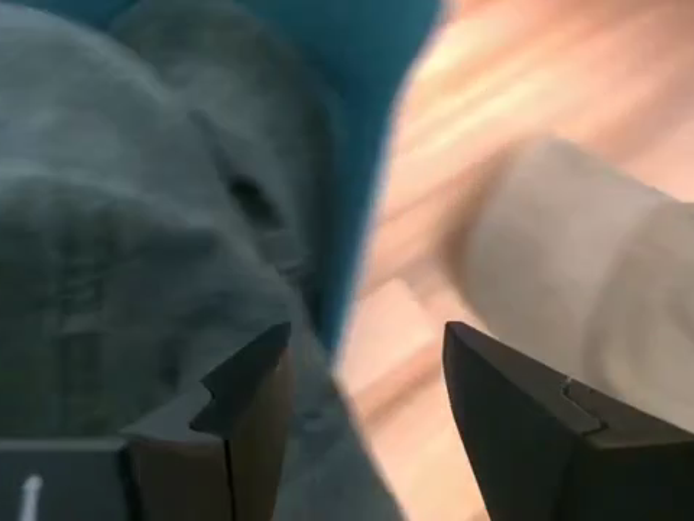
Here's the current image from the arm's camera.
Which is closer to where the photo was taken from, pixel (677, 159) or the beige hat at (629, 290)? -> beige hat at (629, 290)
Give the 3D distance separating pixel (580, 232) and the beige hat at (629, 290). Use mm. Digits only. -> 38
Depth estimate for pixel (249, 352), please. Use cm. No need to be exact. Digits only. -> 9
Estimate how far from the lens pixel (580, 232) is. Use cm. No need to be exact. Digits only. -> 25
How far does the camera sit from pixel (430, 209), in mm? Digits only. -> 289
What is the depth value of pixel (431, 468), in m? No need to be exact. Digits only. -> 0.26
